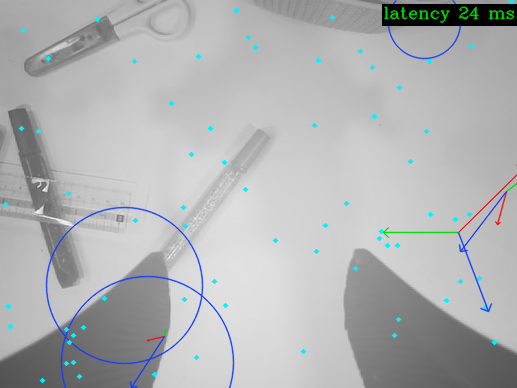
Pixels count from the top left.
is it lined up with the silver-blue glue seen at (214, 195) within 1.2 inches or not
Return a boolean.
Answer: False
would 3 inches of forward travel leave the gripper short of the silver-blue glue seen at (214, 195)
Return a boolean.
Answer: True
